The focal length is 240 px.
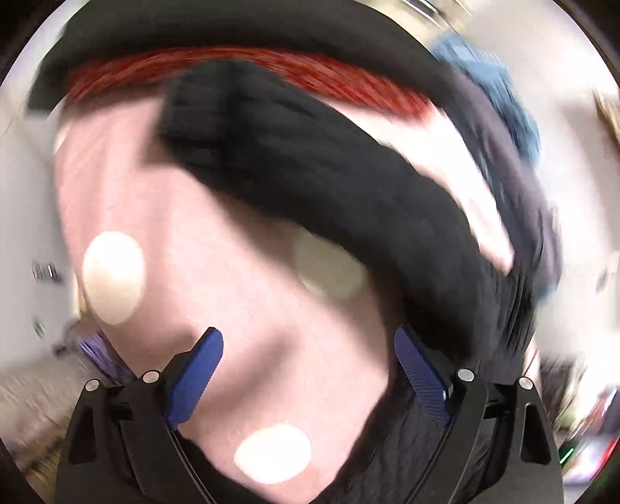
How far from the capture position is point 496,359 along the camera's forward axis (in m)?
0.281

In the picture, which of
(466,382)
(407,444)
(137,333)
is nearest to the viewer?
(466,382)

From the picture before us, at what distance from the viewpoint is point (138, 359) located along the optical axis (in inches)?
5.05

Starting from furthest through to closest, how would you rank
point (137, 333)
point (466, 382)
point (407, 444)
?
point (407, 444) → point (137, 333) → point (466, 382)

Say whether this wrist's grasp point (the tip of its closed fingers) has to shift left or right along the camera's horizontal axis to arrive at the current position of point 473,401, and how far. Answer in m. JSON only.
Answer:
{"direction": "right", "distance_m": 0.051}

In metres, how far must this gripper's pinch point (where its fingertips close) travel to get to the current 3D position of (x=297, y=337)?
0.060

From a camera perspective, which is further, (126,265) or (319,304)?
(319,304)

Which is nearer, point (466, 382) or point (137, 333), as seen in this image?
point (466, 382)

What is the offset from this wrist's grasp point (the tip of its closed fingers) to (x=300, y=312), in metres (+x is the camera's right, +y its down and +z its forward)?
(-0.007, 0.006, 0.059)

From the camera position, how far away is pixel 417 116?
286 millimetres

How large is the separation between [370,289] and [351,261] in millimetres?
33

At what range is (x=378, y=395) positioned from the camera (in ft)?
0.672

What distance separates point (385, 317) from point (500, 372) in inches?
11.87

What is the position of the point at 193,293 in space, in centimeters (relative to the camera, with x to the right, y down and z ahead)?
(-8.2, 2.2, 15.5)

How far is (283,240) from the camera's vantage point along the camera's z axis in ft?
0.640

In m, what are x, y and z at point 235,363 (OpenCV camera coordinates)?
(-0.054, 0.074, 0.157)

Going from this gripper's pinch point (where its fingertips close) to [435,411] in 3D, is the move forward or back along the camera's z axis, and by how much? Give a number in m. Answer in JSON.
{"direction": "back", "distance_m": 0.065}

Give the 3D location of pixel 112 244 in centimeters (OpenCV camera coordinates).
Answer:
(-14.9, -1.3, 13.5)

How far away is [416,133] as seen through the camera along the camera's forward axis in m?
0.303

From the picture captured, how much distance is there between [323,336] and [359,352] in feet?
0.138

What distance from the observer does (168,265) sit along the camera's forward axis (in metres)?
0.150

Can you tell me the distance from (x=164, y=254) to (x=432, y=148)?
38.3cm

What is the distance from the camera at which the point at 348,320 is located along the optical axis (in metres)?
0.208

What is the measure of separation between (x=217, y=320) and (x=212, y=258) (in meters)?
0.045

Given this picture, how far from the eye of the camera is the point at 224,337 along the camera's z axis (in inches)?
6.25

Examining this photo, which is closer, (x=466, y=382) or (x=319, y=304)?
(x=466, y=382)

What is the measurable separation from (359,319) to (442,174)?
25.6 cm
